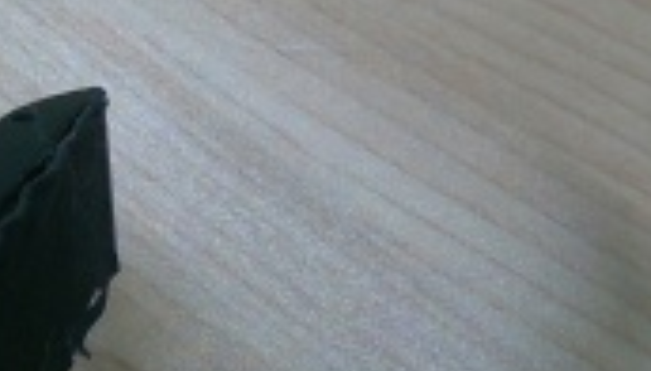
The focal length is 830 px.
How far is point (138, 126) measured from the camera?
123 millimetres

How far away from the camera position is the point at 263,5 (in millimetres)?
130

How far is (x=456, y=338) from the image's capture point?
0.11 meters

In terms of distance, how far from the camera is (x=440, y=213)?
119mm

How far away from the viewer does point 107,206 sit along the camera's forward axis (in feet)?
0.31

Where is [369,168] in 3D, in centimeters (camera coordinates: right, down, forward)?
(0.6, -0.3, 12.1)

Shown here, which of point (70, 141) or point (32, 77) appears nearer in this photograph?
point (70, 141)

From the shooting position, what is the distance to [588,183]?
121 millimetres

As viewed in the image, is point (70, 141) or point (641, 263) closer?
point (70, 141)

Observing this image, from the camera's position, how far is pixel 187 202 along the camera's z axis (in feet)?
0.39

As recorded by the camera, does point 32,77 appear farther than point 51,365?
Yes

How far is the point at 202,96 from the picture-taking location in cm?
12.5

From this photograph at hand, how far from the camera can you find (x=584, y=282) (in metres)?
0.12

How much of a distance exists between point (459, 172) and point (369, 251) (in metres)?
0.02

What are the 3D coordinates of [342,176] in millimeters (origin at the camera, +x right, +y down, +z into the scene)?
(3, -2, 121)

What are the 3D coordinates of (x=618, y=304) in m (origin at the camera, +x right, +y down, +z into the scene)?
(0.040, 0.016, 0.115)

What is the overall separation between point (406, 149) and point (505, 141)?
1.5cm

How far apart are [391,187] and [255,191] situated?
0.77 inches

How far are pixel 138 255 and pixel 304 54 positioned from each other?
0.04 m

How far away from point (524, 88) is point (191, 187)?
5.2 centimetres

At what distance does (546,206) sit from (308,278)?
0.117 feet
